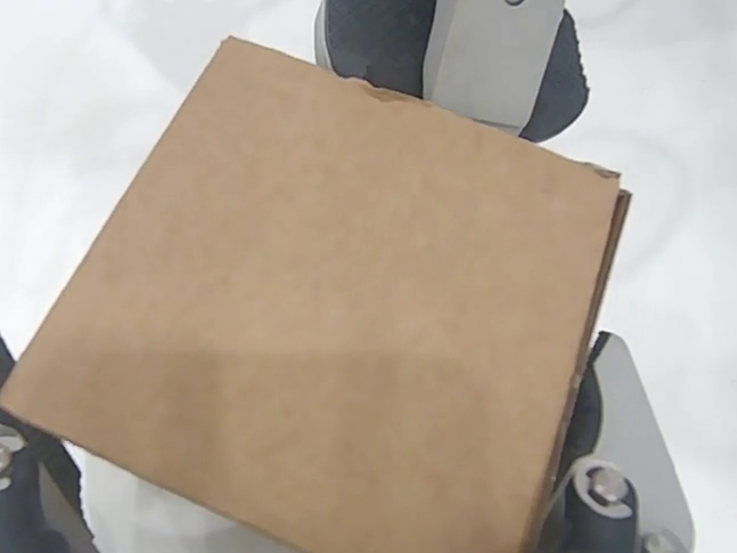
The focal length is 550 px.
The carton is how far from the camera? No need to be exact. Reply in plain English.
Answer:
The carton is at a depth of 85 millimetres.
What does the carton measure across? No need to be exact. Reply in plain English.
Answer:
The span of the carton from edge to edge is 82 millimetres.
